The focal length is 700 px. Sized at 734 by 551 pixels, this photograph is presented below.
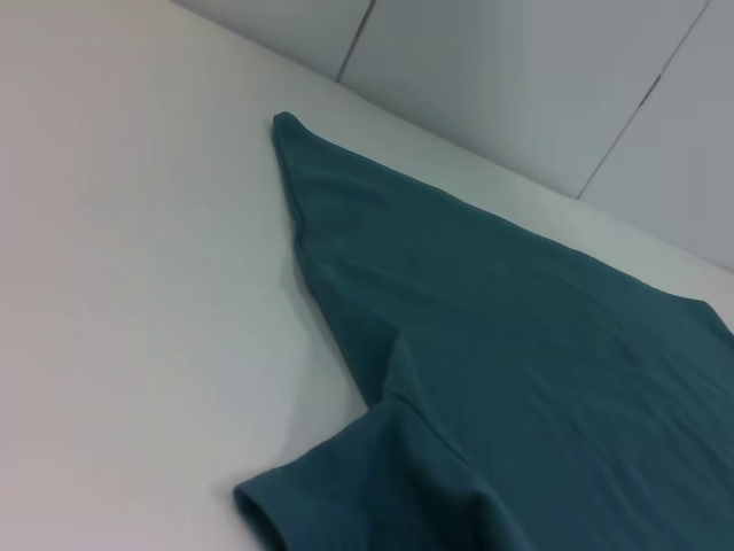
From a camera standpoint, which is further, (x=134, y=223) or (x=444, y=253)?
(x=444, y=253)

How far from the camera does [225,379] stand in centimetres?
29.1

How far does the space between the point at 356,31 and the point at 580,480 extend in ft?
2.245

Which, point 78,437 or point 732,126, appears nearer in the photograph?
point 78,437

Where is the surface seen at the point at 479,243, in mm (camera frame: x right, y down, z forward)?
(107, -32, 617)

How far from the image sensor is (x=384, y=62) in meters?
0.907

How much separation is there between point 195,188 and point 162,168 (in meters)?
0.025

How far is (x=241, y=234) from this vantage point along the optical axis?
41.3 cm

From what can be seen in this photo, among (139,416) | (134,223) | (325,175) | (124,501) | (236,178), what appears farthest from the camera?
(325,175)

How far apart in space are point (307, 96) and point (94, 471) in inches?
24.59

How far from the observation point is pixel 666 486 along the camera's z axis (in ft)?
1.294

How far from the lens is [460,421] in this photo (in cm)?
34.2

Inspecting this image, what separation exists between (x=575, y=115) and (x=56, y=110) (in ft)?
2.404

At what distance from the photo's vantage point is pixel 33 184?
35.2 centimetres

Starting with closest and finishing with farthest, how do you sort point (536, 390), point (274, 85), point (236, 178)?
point (536, 390), point (236, 178), point (274, 85)

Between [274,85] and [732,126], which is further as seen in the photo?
[732,126]

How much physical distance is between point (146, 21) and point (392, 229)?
1.262ft

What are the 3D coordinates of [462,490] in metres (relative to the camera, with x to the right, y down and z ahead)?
(0.041, 0.084, 0.279)

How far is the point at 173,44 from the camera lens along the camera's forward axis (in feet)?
2.308

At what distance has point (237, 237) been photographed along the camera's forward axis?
40.9cm

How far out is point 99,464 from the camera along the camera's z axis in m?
0.225

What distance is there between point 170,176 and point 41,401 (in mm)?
226

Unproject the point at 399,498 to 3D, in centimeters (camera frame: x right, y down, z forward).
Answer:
(1.6, 8.6, 27.6)
